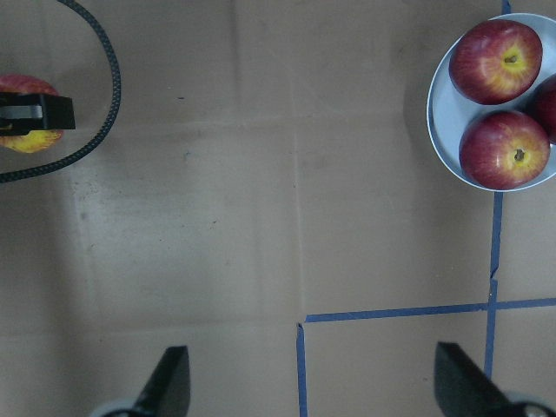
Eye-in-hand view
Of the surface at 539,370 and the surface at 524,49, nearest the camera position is the surface at 524,49.
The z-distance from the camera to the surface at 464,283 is 19 in.
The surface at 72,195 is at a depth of 18 in.
